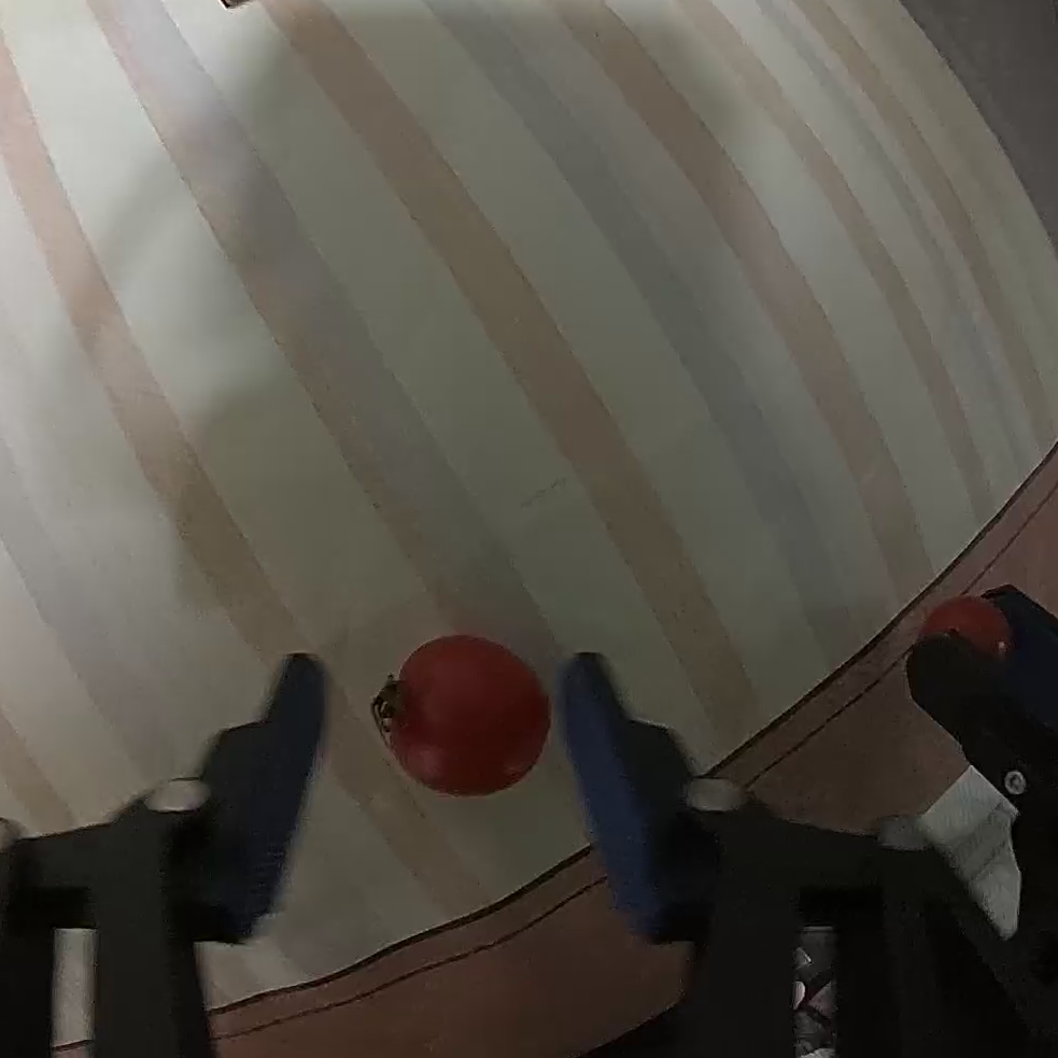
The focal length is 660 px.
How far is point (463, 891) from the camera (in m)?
0.14
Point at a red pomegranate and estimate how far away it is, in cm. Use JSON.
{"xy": [464, 715], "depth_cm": 11.8}
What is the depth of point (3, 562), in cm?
13.4
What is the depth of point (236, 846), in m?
0.07
